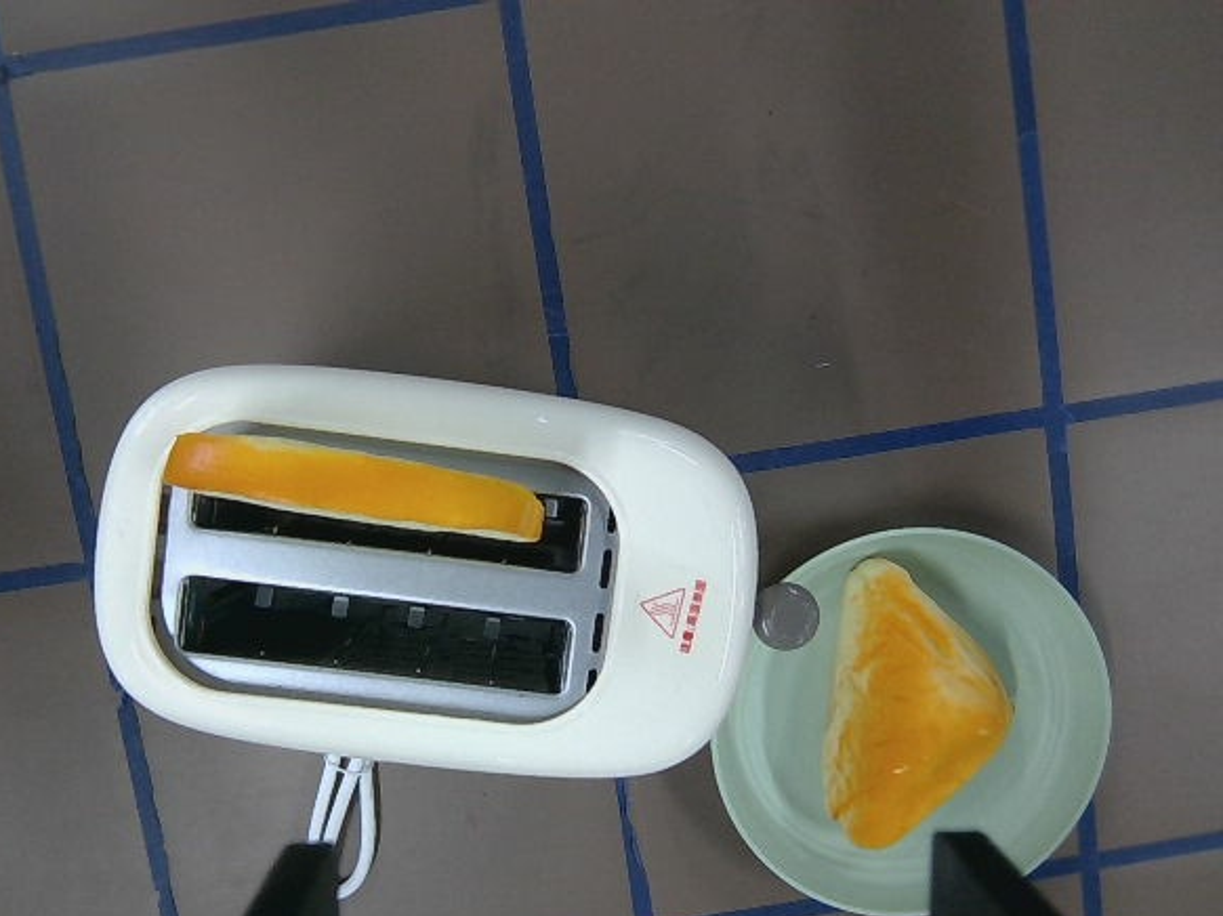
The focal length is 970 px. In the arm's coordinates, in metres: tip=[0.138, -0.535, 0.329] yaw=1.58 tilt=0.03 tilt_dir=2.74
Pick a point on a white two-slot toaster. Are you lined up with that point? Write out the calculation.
White two-slot toaster: at (581, 652)
Spot straight below the gripper: (587, 644)
Gap right in the image ≈ -0.002 m
Gap up in the image ≈ -0.002 m
Image right, in the arm's axes = (cos(yaw), sin(yaw)) = (cos(1.58), sin(1.58)) = (-0.009, 1.000)
Image up, in the arm's axes = (-sin(yaw), cos(yaw)) = (-1.000, -0.009)
Move = gap right · image right + gap up · image up = -0.002 · (-0.009, 1.000) + (-0.002) · (-1.000, -0.009) = (0.002, -0.002) m
New position = tip + move = (0.138, -0.535) + (0.002, -0.002) = (0.140, -0.537) m
Length of the move = √(0.002² + (-0.002)²) = 0.003 m
Lined up (within 0.02 m)? 0.003 < 0.02, so yes
